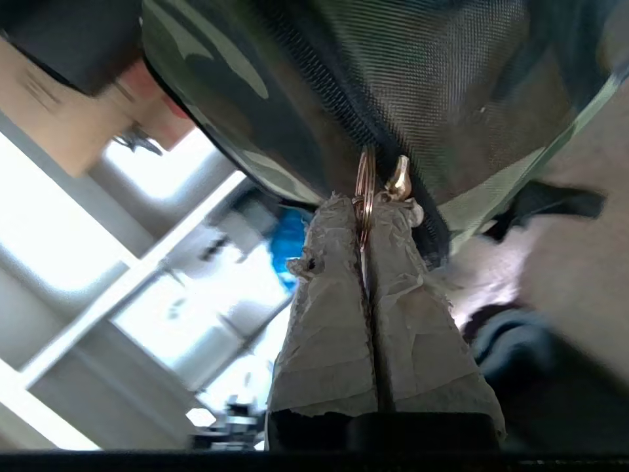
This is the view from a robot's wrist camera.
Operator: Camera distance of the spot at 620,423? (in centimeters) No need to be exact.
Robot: 53 cm
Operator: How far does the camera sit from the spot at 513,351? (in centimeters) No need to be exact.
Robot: 64 cm
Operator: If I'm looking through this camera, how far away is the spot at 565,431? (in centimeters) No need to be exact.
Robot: 55 cm
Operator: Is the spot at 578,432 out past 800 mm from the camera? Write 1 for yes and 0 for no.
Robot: 0
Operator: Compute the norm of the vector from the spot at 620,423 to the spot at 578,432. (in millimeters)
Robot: 51 mm
